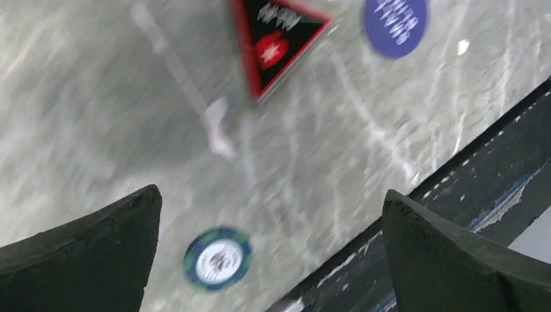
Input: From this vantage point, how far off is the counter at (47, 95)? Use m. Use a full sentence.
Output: From the lens, the counter at (47, 95) is about 0.163 meters away.
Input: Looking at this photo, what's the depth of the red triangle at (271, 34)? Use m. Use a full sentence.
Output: The red triangle at (271, 34) appears at a camera distance of 0.188 meters.
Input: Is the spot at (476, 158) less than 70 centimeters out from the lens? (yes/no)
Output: Yes
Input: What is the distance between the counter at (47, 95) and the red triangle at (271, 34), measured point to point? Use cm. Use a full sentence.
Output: Measured point to point, the counter at (47, 95) and the red triangle at (271, 34) are 10.4 centimeters apart.
